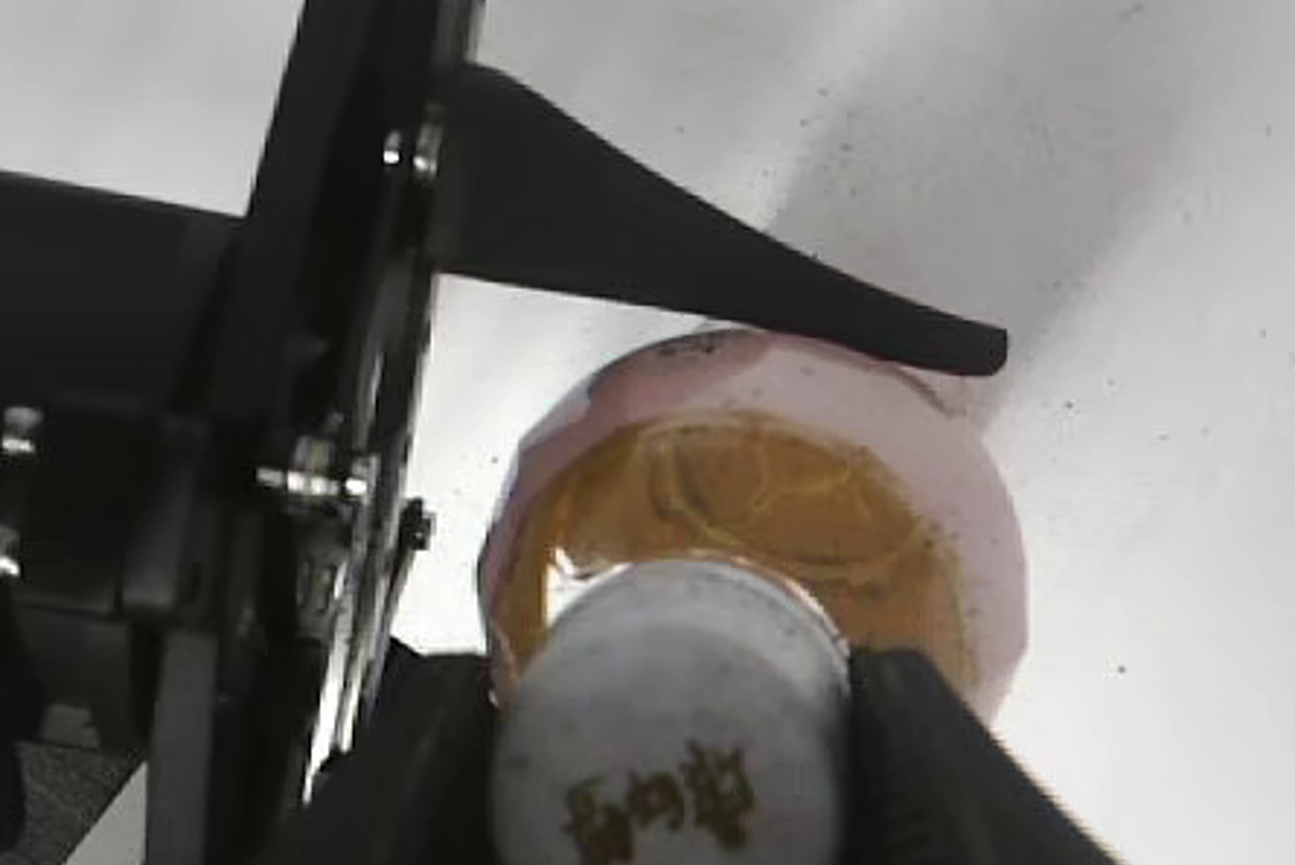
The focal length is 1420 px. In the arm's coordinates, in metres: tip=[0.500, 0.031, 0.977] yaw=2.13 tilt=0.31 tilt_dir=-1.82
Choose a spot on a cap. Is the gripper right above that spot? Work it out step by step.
Cap: at (667, 805)
Spot straight below the gripper: (677, 761)
Gap right in the image ≈ 0.002 m
Gap up in the image ≈ 0.003 m
Image right, in the arm's axes = (cos(yaw), sin(yaw)) = (cos(2.13), sin(2.13)) = (-0.531, 0.848)
Image up, in the arm's axes = (-sin(yaw), cos(yaw)) = (-0.848, -0.531)
Move = gap right * image right + gap up * image up = 0.002 * (-0.531, 0.848) + 0.003 * (-0.848, -0.531) = (-0.004, 0.000) m
New position = tip + move = (0.500, 0.031) + (-0.004, 0.000) = (0.496, 0.031) m
Distance to move = sqrt((-0.004)^2 + 0.000^2) = 0.004 m
Lined up (within 0.02 m)? 0.004 < 0.02, so yes
